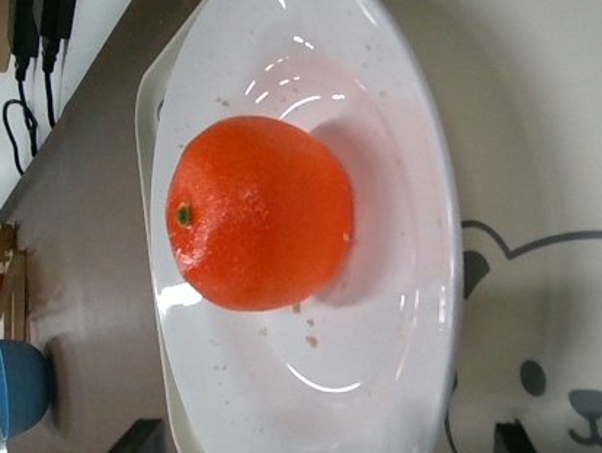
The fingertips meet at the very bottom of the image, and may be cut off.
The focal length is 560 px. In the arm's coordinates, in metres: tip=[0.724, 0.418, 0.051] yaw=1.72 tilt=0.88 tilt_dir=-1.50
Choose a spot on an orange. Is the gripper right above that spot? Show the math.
Orange: pixel (259, 213)
Where the gripper would land: (410, 411)
Offset right in the picture ≈ -0.037 m
Offset up in the picture ≈ 0.064 m
Picture right, in the arm's axes = (cos(yaw), sin(yaw)) = (cos(1.72), sin(1.72)) = (-0.149, 0.989)
Picture up, in the arm's axes = (-sin(yaw), cos(yaw)) = (-0.989, -0.149)
Move = offset right × picture right + offset up × picture up = -0.037 × (-0.149, 0.989) + 0.064 × (-0.989, -0.149) = (-0.058, -0.046) m
Goal = tip + move = (0.724, 0.418) + (-0.058, -0.046) = (0.666, 0.372) m
Length of the move = √((-0.058)² + (-0.046)²) = 0.074 m
Lined up (within 0.02 m)? 0.074 ≥ 0.02, so no
